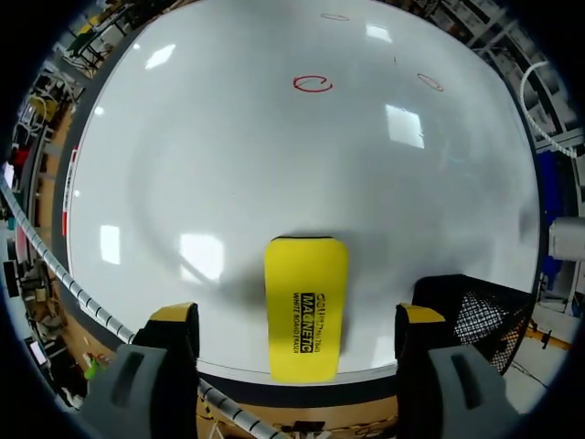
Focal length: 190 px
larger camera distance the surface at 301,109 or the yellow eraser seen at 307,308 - The surface at 301,109.
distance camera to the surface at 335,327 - 4.3 inches.
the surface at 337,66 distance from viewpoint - 5.5 inches.
